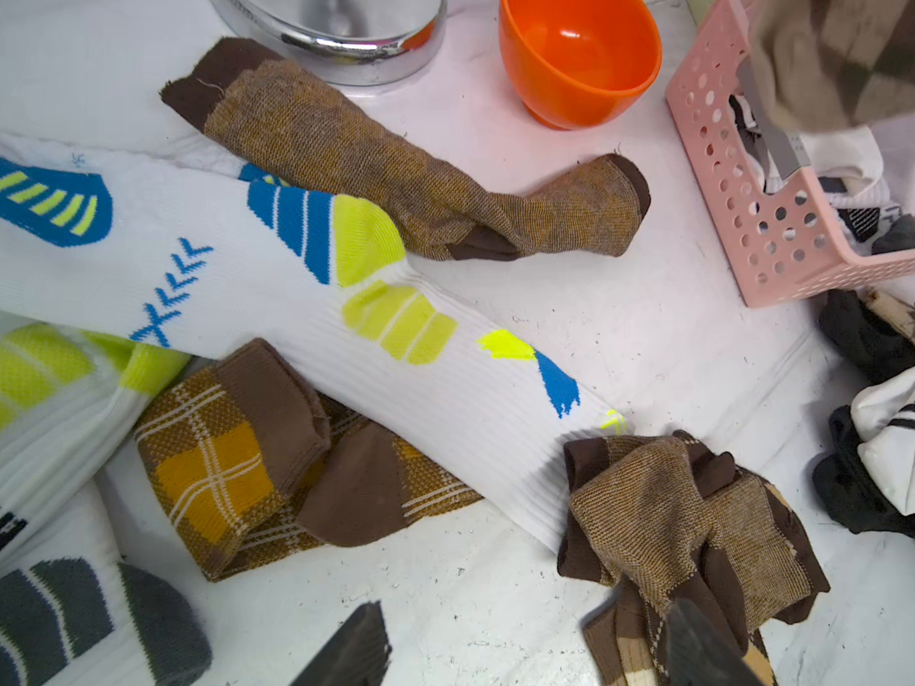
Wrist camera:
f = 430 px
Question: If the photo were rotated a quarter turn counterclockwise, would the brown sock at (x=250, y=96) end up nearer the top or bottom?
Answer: bottom

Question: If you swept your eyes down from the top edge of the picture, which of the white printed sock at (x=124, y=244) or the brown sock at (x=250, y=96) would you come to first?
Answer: the brown sock

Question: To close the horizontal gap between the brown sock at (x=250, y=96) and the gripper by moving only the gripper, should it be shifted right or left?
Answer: left

